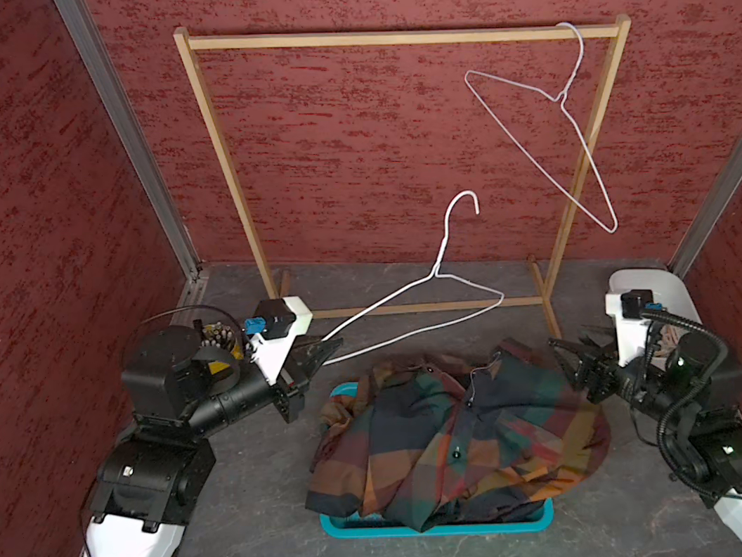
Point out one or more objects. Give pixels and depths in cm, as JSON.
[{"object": "wooden clothes rack", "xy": [192, 39], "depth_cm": 67.3}]
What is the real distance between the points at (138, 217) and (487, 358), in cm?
76.4
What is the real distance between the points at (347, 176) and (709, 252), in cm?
84.2
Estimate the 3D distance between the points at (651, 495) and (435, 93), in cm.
80.9
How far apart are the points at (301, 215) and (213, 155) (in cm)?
36.6
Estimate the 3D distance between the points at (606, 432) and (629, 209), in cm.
55.8
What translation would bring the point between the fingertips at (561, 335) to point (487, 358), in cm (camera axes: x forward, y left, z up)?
9.7, 9.2, -4.1
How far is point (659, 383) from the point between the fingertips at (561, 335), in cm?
15.2
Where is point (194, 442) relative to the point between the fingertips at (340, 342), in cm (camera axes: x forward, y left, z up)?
-13.3, 11.9, -8.8
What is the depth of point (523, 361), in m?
0.792
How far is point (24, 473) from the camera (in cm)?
73.3
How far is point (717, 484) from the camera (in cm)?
51.4
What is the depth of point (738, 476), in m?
0.507
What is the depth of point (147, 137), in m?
1.005
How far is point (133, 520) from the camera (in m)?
0.430
